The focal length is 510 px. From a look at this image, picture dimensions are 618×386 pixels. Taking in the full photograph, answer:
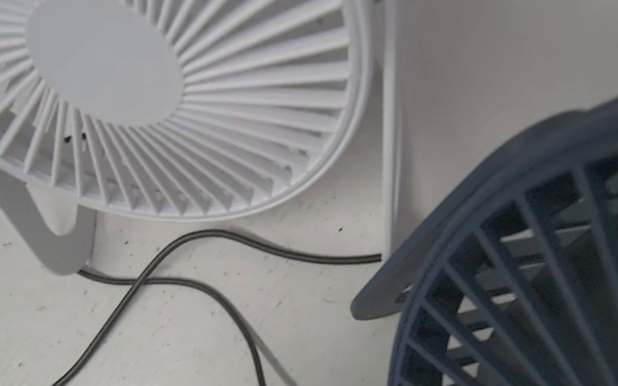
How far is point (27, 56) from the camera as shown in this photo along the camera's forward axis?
0.128 m

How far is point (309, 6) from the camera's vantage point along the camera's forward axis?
114mm

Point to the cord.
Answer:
[261, 384]

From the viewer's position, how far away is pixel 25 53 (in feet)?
0.415

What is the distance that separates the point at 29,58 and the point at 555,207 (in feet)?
0.397

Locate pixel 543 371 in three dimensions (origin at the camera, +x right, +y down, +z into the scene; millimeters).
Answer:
(38, 28, 88)

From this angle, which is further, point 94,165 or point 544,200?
point 94,165

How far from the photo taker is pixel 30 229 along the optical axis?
17.0cm

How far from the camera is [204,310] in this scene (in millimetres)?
182

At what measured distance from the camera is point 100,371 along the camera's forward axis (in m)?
0.178

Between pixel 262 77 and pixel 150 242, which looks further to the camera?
pixel 150 242

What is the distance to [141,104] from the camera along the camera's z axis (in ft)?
0.444

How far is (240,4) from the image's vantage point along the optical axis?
0.383 feet

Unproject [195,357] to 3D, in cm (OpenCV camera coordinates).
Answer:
(-4.1, 5.6, 17.6)

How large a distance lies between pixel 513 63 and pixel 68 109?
150mm

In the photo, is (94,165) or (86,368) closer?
(94,165)

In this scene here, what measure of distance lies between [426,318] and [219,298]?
0.319 ft

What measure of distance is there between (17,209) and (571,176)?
161mm
